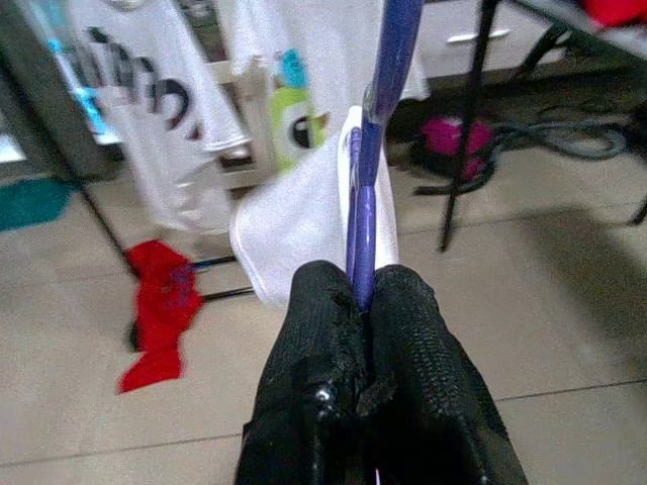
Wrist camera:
Q: Find the distance between pixel <315, 279> and pixel <147, 40>. [cm] Just the number.
A: 70.2
Q: Tell me which of pixel <315, 279> and pixel <158, 157> is more distant from the lens.
A: pixel <158, 157>
Q: Tell me the distance from the viewpoint to pixel <147, 40>. [cm] Just the number.
A: 64.2
Q: Estimate the distance between the camera and pixel <161, 412>. [cm] Just the number.
A: 85.8
Q: Give me the depth of pixel <192, 306>. [cm] Just the number.
A: 101.2
Q: Is the camera closer to pixel <177, 24> than to pixel <220, 434>? (yes/no)
A: yes
